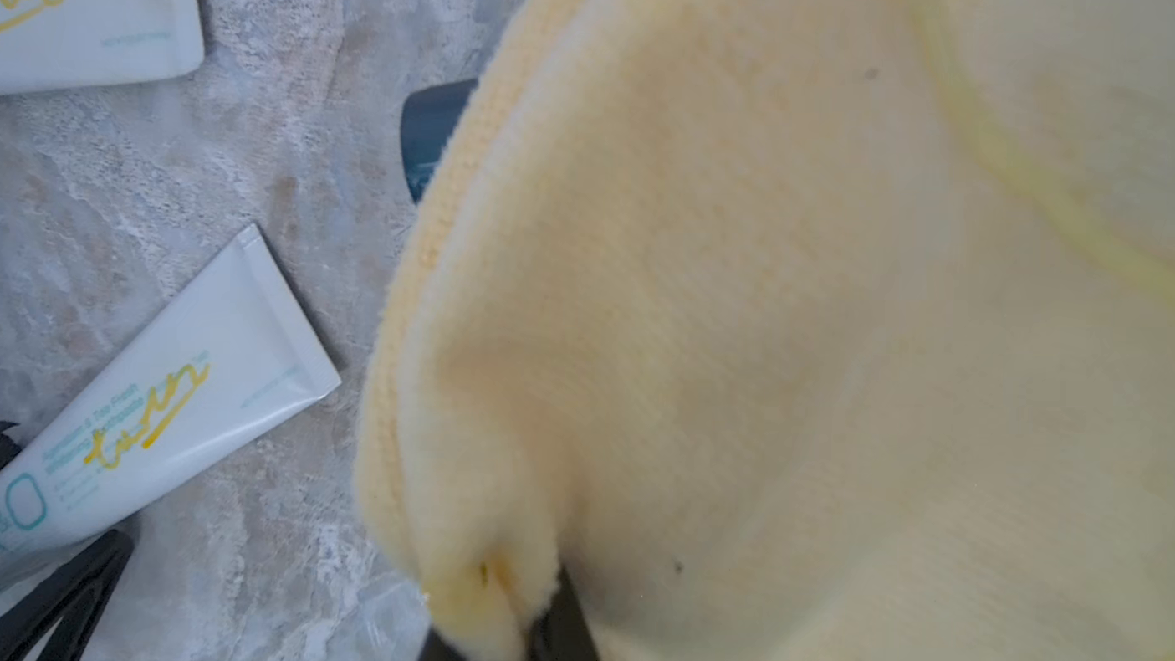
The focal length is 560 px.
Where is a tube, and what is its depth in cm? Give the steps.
Position in the image: (225, 366)
Endpoints: (7, 586), (295, 302)
Size in the image = sqrt((295 - 7)**2 + (586 - 302)**2) = 404 px
True size ~ 13.0 cm
Distance from the camera = focal length * true size / size in the image = 560 * 13.0 / 404 = 18.0 cm
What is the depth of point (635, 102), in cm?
7.1
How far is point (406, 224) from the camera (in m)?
0.152
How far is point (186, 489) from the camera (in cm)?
18.8
